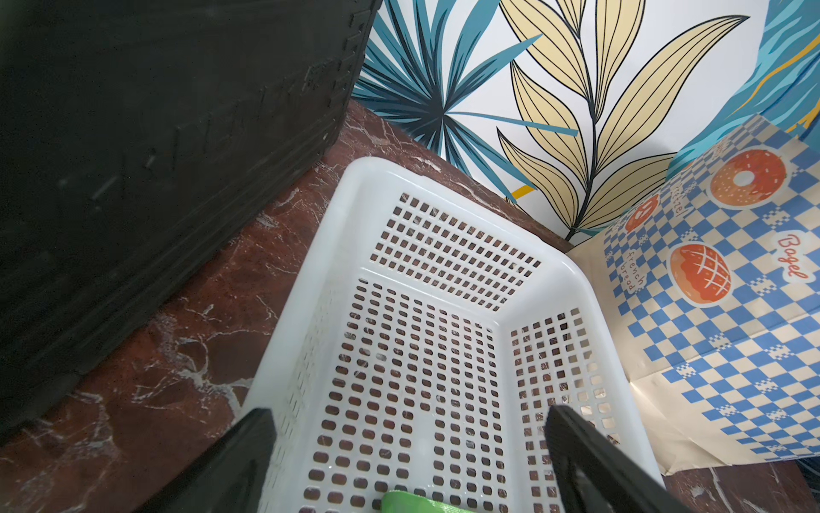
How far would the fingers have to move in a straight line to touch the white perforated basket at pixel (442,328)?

0.218 meters

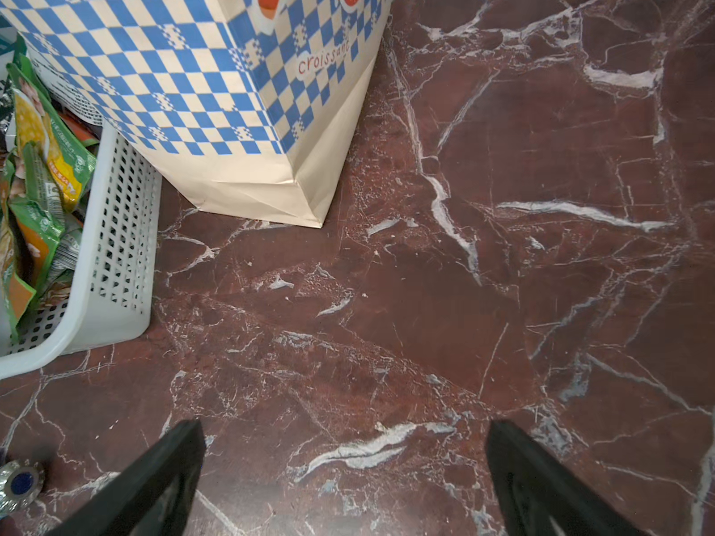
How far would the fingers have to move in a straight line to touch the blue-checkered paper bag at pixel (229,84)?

0.181 meters

